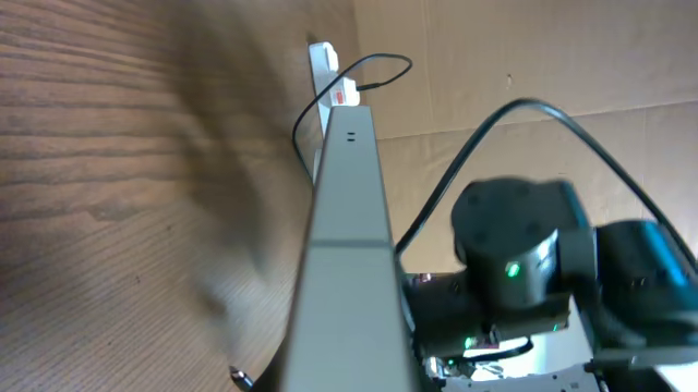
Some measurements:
Of the spot at pixel x=506, y=241 and the spot at pixel x=412, y=19, the more distant from the viewpoint is the spot at pixel x=412, y=19.
Of the spot at pixel x=316, y=151 and the spot at pixel x=425, y=234, the more distant from the viewpoint is the spot at pixel x=425, y=234.
Of the spot at pixel x=281, y=308 and the spot at pixel x=250, y=358, the more distant from the viewpoint is the spot at pixel x=281, y=308.
The depth at the spot at pixel x=633, y=353 is 0.197 m.
